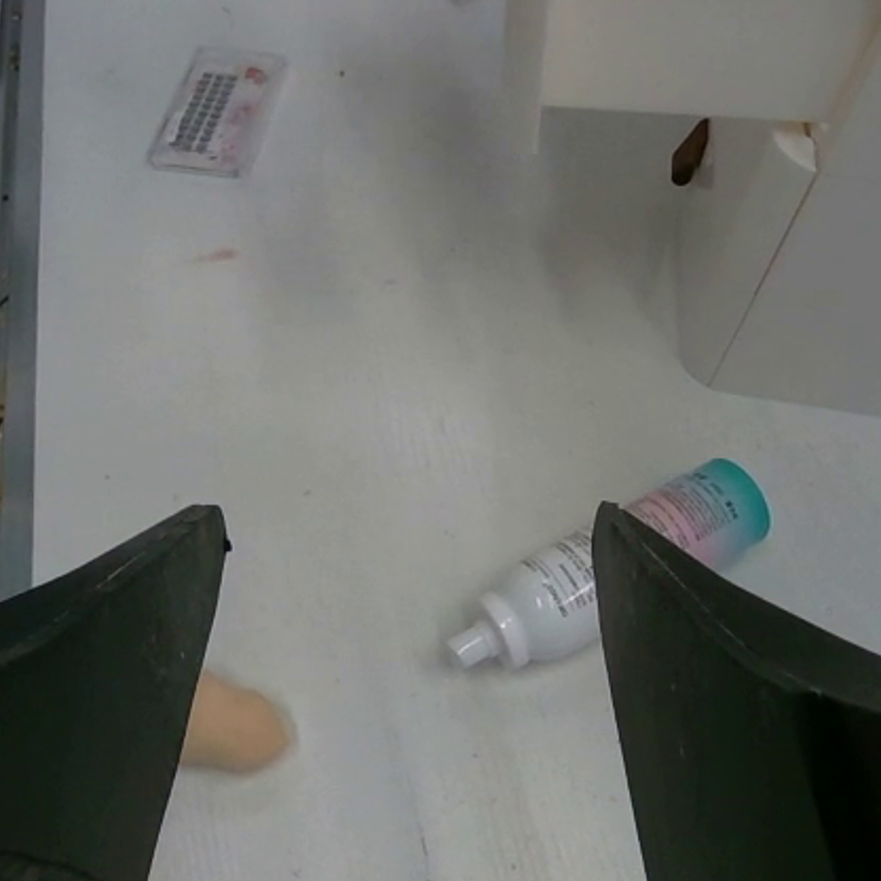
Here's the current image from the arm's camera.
Prompt: Q: lateral offset of the small tan egg-shaped sponge at pixel (237,729) from the end effector's fingertips. (Unit: m) Tell me briefly.
Response: From here, 0.076 metres left.

Prompt: Lateral offset, tool tip to the cream drawer at pixel (744,17)? (Unit: m) Tell me briefly.
Response: Looks like 0.112 metres right.

Prompt: What's the depth to the small tan egg-shaped sponge at pixel (237,729)? (Unit: m) Tell me briefly.
Response: It's about 0.329 metres away.

Prompt: How much reach is still needed along the approach axis to get level with the cream drawer at pixel (744,17)? (Unit: m) Tell me briefly.
Response: 0.217 metres forward.

